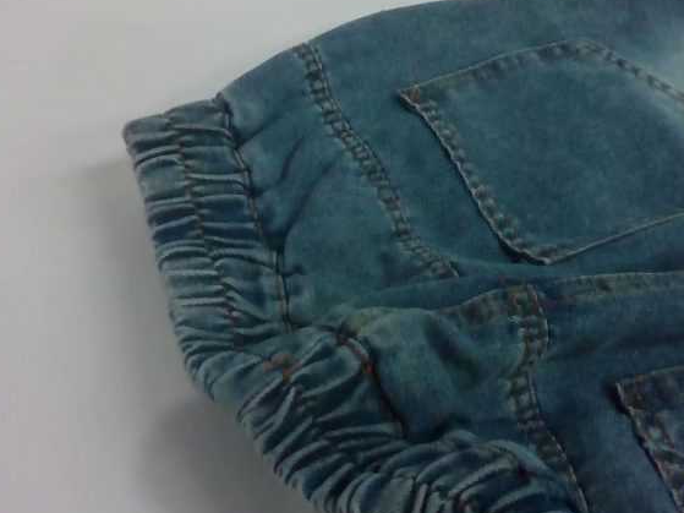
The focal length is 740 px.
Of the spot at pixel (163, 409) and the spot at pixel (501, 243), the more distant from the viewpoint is the spot at pixel (501, 243).
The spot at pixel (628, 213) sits 31.0 cm from the camera.
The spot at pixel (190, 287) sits 26.7 cm from the camera.
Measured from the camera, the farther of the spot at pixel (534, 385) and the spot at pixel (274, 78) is the spot at pixel (274, 78).
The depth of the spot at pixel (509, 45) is 36.0 cm.
